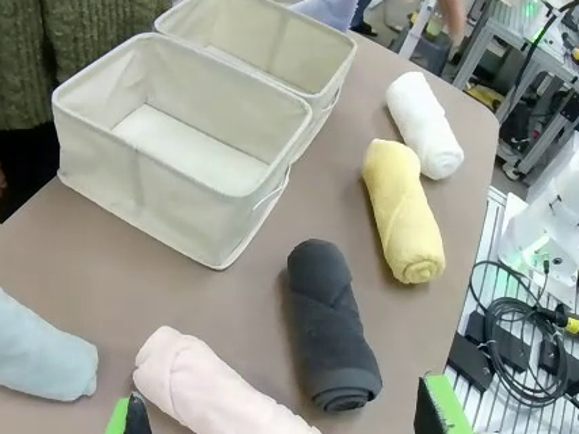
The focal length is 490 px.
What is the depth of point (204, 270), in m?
0.622
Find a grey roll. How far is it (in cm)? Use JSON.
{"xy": [328, 326], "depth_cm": 53.1}
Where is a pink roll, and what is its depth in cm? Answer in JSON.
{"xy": [233, 412], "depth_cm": 45.0}
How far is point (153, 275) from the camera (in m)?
0.604
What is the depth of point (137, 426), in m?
0.128
